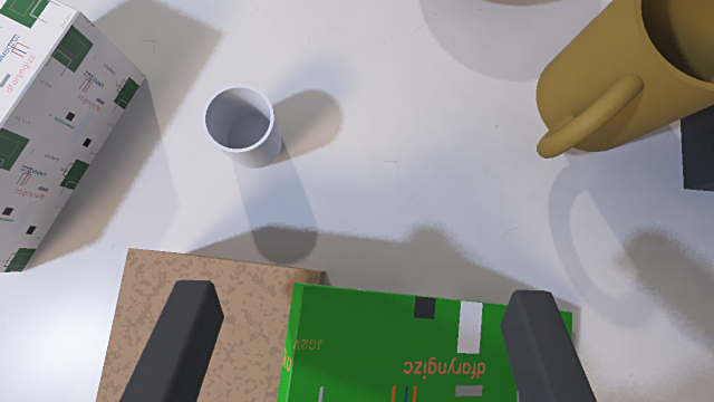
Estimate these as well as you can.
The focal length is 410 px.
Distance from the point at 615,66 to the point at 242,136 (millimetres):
186
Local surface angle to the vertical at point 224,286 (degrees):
90
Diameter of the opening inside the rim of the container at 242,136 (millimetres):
31
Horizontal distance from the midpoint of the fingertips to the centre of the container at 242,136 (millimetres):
99
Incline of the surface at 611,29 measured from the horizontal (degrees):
90
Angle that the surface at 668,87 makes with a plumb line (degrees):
0
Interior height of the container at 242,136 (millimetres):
34
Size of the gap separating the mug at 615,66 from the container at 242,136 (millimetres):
130
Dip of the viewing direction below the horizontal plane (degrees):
80
